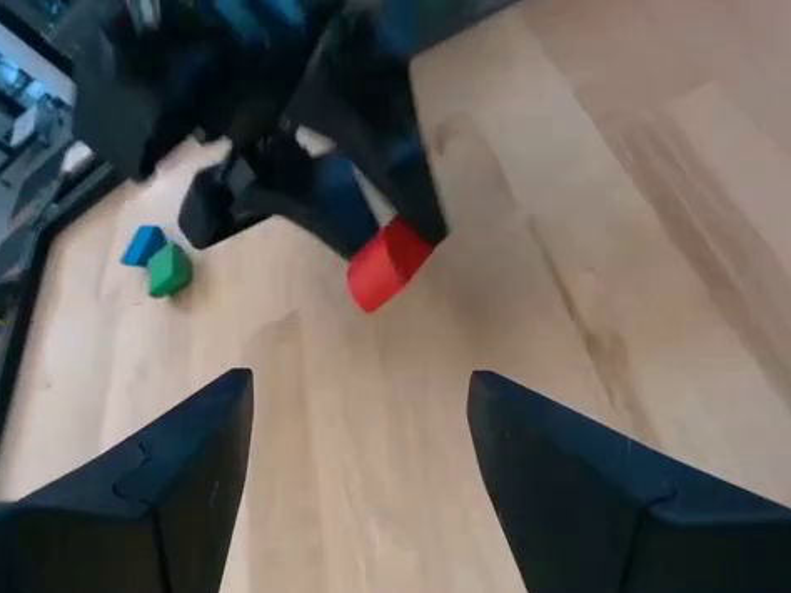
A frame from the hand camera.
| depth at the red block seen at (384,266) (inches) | 8.0 |
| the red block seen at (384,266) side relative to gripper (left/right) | right |
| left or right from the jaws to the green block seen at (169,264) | left |
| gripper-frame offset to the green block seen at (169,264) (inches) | left 4.9, down 2.3, forward 12.1 |
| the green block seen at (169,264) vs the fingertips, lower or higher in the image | higher |
